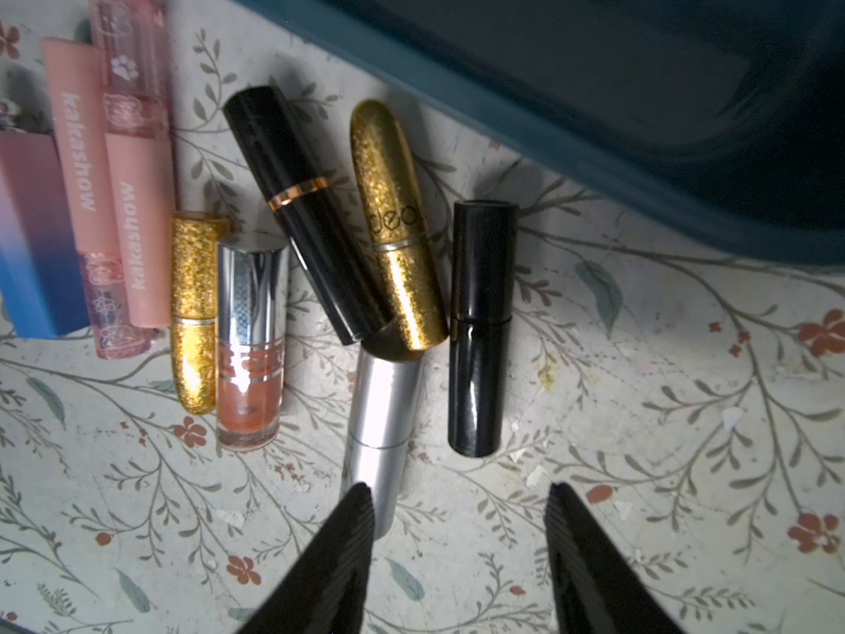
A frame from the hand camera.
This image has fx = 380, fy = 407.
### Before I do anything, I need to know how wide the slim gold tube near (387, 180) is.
about 0.017 meters

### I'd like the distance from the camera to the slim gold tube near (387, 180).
about 0.112 meters

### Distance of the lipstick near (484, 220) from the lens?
about 0.111 meters

